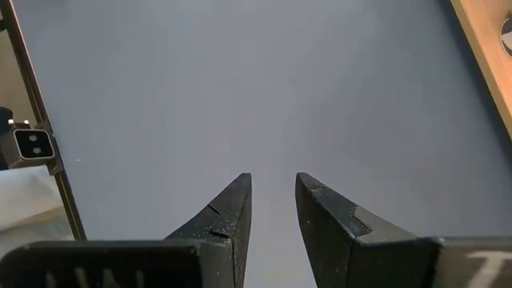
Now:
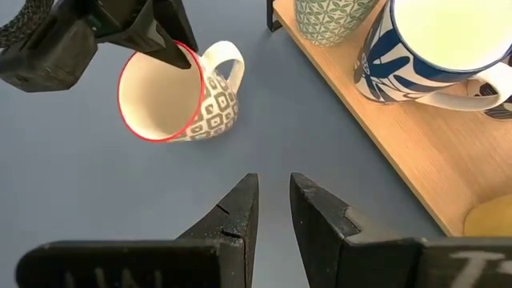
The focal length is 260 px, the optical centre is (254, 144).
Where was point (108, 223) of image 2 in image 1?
[202, 125]
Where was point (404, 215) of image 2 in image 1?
[503, 194]
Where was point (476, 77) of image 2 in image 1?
out of view
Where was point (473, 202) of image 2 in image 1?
out of view
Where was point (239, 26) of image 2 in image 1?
out of view
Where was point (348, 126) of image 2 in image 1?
[469, 86]
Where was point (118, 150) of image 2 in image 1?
[223, 60]
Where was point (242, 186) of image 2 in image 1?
on the gripper
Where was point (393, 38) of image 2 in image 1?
out of view
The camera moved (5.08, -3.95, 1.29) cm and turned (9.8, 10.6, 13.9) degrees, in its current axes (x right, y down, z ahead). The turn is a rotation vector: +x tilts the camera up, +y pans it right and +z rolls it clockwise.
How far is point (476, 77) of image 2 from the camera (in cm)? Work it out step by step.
Match in image 1: out of view, so can't triangulate
Estimated depth ≈ 18.3 cm
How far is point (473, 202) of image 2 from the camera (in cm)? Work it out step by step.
Match in image 1: out of view, so can't triangulate
Estimated depth ≈ 26.3 cm
